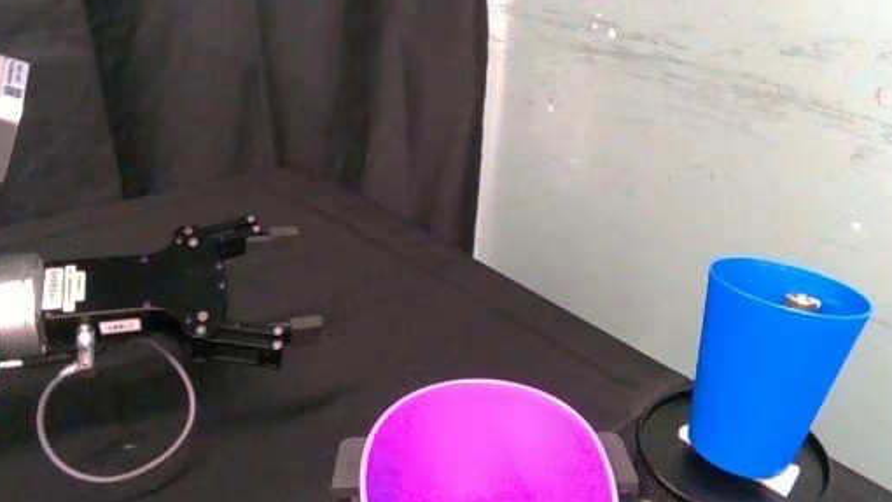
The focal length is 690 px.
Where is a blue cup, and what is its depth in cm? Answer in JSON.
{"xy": [782, 326], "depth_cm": 26.3}
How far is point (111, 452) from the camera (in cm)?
43.6
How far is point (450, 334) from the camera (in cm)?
57.0
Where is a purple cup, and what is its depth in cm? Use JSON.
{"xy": [487, 481], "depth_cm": 16.5}
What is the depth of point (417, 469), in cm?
16.1
